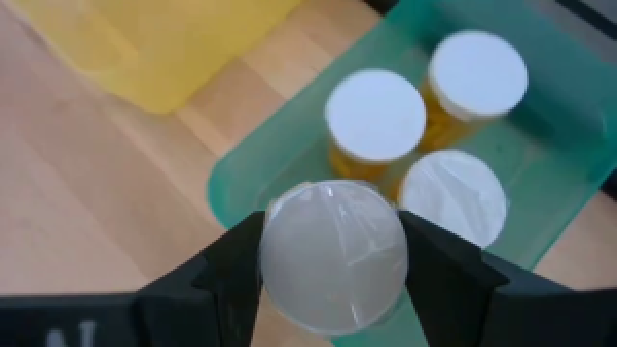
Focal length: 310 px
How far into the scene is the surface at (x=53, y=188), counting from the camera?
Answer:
0.200 metres
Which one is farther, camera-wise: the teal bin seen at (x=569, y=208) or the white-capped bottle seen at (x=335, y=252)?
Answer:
the teal bin
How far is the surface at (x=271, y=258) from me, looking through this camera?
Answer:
0.093 metres
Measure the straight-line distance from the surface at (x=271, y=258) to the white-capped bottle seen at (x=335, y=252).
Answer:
0.019 metres
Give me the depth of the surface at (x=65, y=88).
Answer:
0.217 metres
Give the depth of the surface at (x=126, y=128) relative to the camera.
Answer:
0.211 metres
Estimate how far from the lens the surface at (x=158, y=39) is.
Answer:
0.227 metres
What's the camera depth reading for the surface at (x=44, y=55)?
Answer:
0.223 metres
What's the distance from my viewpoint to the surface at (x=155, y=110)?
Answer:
0.211 metres
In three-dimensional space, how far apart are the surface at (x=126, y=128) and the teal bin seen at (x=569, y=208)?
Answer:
0.297 metres
